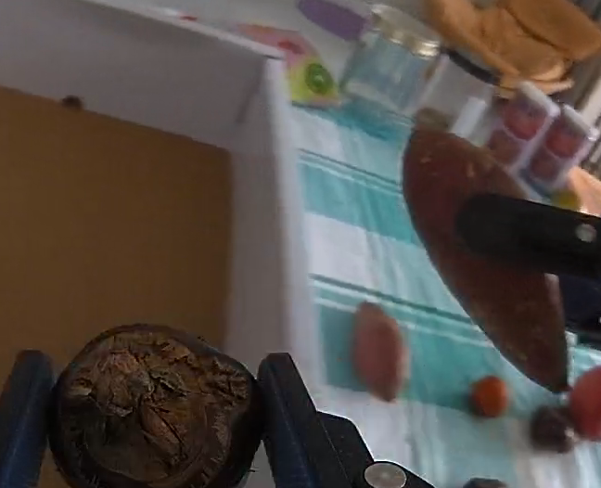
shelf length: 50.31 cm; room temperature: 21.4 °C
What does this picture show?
A gripper holds a round, dark brown object over an open box, while a second gripper holds a long reddish-brown sweet potato above a striped cloth with produce and jars on it.
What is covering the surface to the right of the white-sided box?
A teal and white striped cloth
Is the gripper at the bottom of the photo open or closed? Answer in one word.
Open
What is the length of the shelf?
50.31 cm
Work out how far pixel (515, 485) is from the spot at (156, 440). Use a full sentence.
The estimated distance from the spot at (156, 440) to pixel (515, 485) is 14.4 inches.
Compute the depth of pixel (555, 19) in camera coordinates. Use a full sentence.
From where the picture was taken, pixel (555, 19) is about 91.0 inches away.
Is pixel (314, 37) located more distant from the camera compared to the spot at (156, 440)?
Yes
